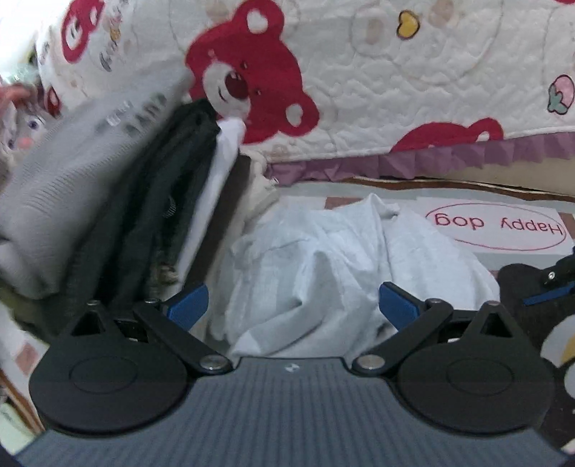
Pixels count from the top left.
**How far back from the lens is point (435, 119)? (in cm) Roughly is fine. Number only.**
33

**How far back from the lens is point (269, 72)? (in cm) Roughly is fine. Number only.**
37

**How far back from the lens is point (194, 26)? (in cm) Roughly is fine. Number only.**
33

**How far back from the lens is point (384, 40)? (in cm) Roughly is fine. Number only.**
29

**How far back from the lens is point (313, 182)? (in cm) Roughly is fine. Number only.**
42

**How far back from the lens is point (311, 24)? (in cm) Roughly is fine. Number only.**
30

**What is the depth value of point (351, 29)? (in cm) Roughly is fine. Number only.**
29

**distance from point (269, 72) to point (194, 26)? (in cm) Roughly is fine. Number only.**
16

